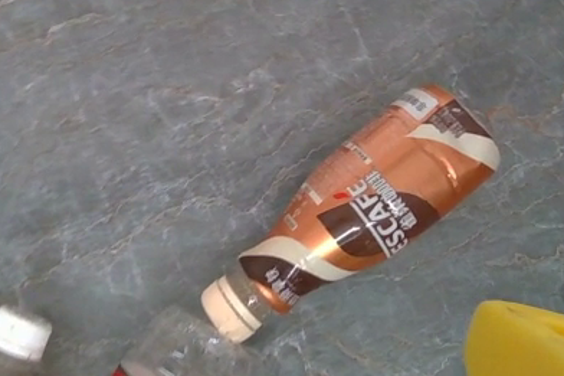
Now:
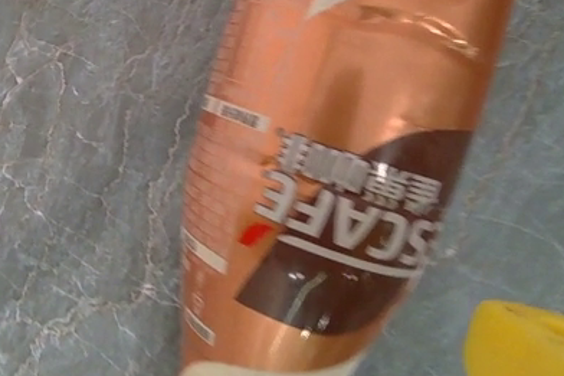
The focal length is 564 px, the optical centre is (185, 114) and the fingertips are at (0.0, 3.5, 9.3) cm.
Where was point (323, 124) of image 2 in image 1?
[390, 174]
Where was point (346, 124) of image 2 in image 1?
[398, 179]
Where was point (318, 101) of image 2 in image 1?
[393, 165]
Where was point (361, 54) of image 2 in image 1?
[418, 160]
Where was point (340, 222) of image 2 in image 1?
[374, 210]
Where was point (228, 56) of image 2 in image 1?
[367, 132]
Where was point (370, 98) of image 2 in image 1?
[412, 176]
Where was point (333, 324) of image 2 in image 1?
[350, 248]
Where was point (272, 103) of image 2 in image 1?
[375, 156]
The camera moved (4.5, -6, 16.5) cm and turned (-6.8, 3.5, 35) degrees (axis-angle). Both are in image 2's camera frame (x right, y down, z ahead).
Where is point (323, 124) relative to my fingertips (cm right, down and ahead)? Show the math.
In image 1: (390, 174)
Lens distortion: small
Corrected for the turn = (390, 174) rotated by (6.8, -3.5, -35) degrees = (333, -6)
Disparity in y = -6 - 124 = -130 px
Pixels from centre = -6 - 114 = -120 px
Depth = (focal length × move down - pixels from centre × move ahead) / disparity = (564 × (-6) - (-120) × 16.5) / (-130) = (-3384 - (-1980)) / (-130) = -1404 / (-130) = 10.8 cm
Right of the camera = (x - centre x) × depth / focal length = (323 - 185) × 10.8 / 564 = 2.6 cm
Down from the camera = (y - centre y) × depth / focal length = (124 - 114) × 10.8 / 564 = 0.2 cm
Offset = (right, down, depth) - fingertips = (2.6, 0.2, 10.8) - (0.0, 3.5, 9.3) = (2.6, -3.3, 1.5) cm
Would the fingertips close on that exact spot? no
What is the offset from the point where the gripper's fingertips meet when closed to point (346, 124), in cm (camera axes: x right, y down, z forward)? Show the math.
In image 1: (398, 179)
Lens distortion: small
Corrected for the turn = (398, 179) rotated by (6.8, -3.5, -35) degrees = (342, -6)
Disparity in y = -6 - 124 = -130 px
Pixels from centre = -6 - 114 = -120 px
Depth = (focal length × move down - pixels from centre × move ahead) / disparity = (564 × (-6) - (-120) × 16.5) / (-130) = (-3384 - (-1980)) / (-130) = -1404 / (-130) = 10.8 cm
Right of the camera = (x - centre x) × depth / focal length = (346 - 185) × 10.8 / 564 = 3.1 cm
Down from the camera = (y - centre y) × depth / focal length = (124 - 114) × 10.8 / 564 = 0.2 cm
Offset = (right, down, depth) - fingertips = (3.1, 0.2, 10.8) - (0.0, 3.5, 9.3) = (3.1, -3.3, 1.5) cm
Would the fingertips close on that exact spot? no
